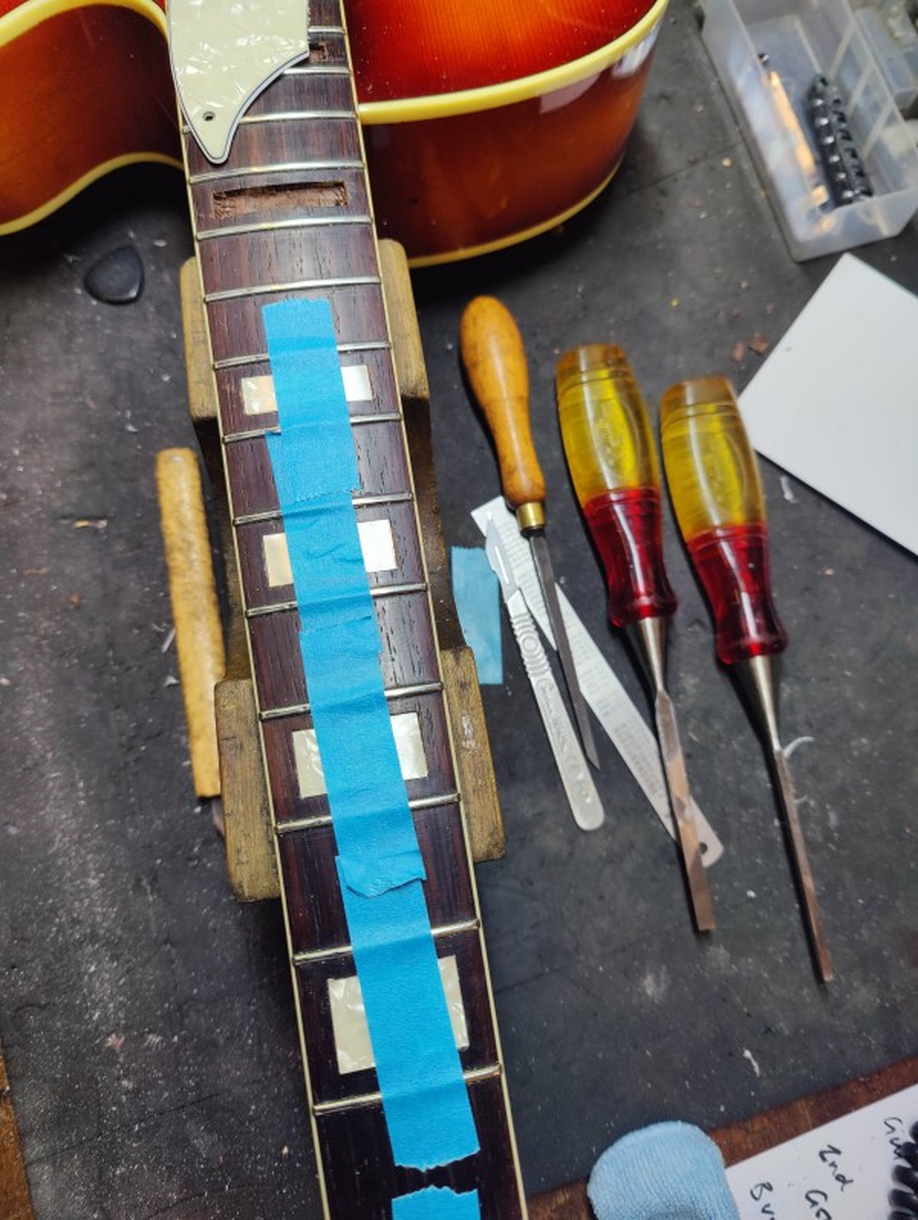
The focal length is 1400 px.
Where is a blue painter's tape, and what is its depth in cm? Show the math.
Location: (363, 751)
Edge pixels: (286, 308), (432, 1164)
Apparent span = sqrt((432 - 286)^2 + (1164 - 308)^2) = 868 px
Actual span: about 21.7 cm
Distance = focal length * actual span / apparent span = 1400 * 21.7 / 868 = 35.0 cm
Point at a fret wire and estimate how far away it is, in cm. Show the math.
Location: (349, 948)
Edge pixels: (291, 960), (479, 924)
Apparent span = sqrt((479 - 291)^2 + (960 - 924)^2) = 191 px
Actual span: about 4.7 cm
Distance = focal length * actual span / apparent span = 1400 * 4.7 / 191 = 34.5 cm
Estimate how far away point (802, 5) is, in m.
0.483
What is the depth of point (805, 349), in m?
0.464
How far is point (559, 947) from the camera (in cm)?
42.8
